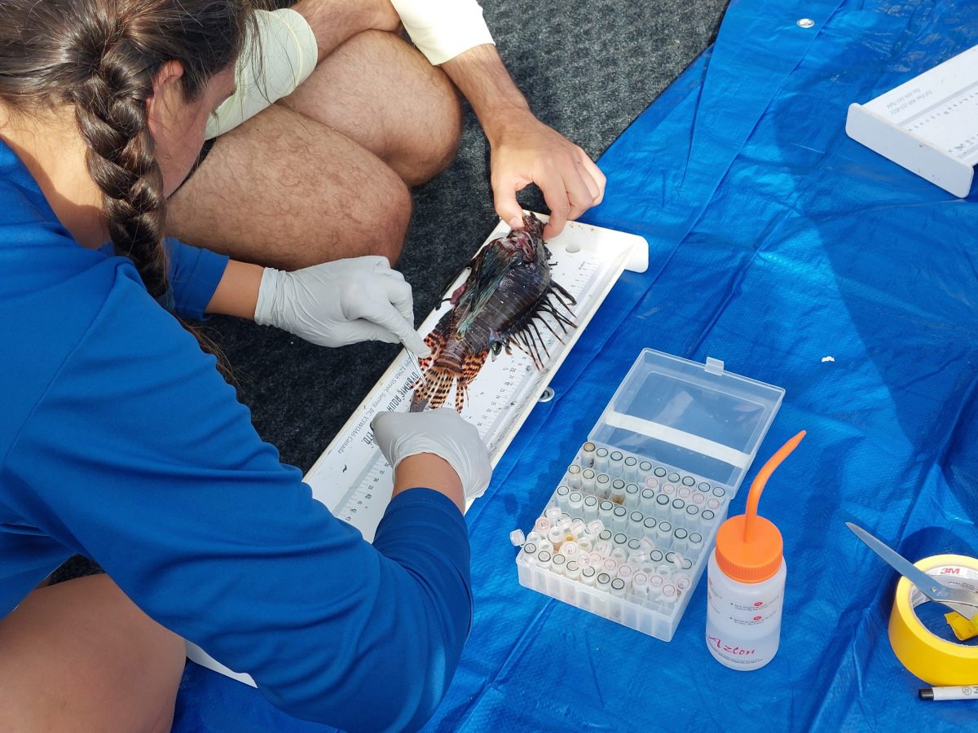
How wide does the hand have to open to take the orange bottle cap?
1) 1.0 cm
2) 4.5 cm
3) 2.1 cm
4) 9.6 cm

2)

Ignore everything else; how wide is the plastic vial storage box?
1) 13.7 cm
2) 7.9 cm

1)

Please work out how wide the fish measuring board ruler scale at (484,401) is.
1) 19.9 cm
2) 6.9 cm
3) 14.0 cm
4) 9.8 cm

3)

